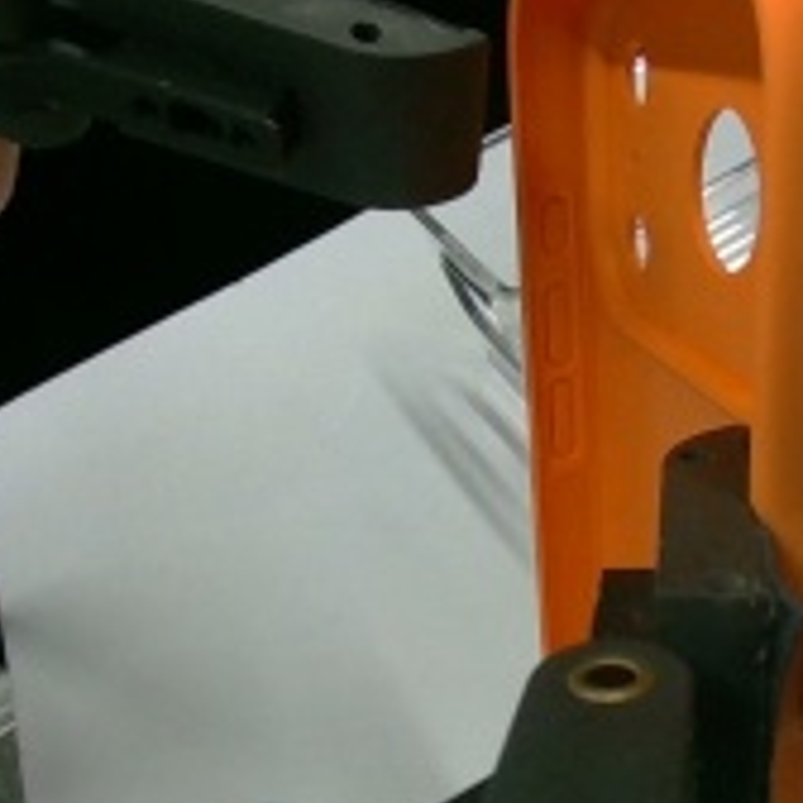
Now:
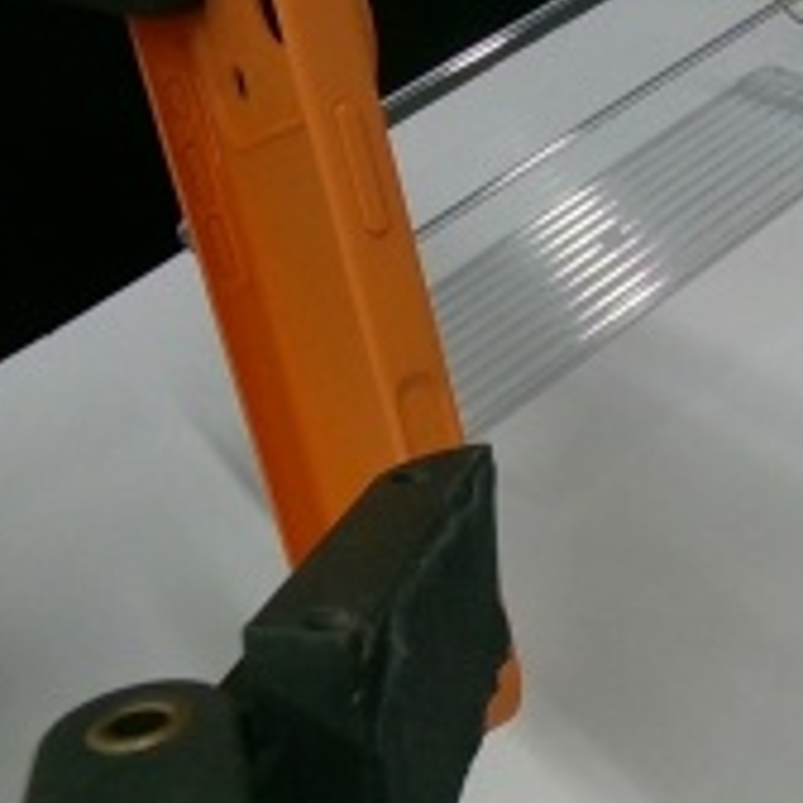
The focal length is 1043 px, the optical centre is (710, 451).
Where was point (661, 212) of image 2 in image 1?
out of view
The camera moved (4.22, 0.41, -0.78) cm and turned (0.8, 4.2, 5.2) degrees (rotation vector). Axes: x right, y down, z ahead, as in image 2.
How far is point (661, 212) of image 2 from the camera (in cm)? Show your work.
Same point in image 1: out of view, so can't triangulate
Estimated depth: about 40.9 cm
